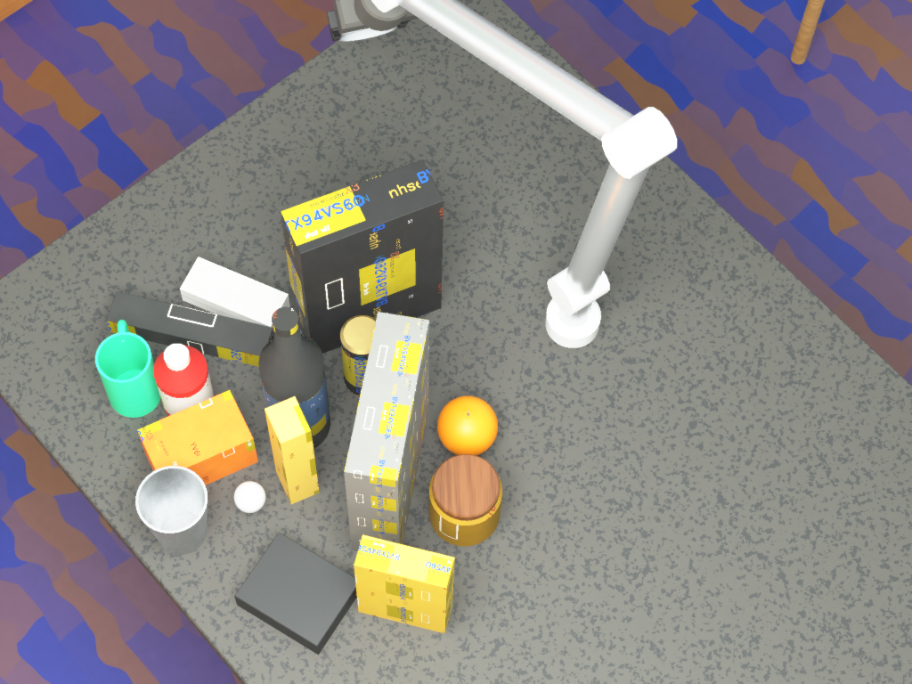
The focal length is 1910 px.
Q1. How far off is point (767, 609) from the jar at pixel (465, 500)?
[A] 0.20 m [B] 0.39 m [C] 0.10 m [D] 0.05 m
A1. B

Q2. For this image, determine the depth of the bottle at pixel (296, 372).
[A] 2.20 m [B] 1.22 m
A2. A

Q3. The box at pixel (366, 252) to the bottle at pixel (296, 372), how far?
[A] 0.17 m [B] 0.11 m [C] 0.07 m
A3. A

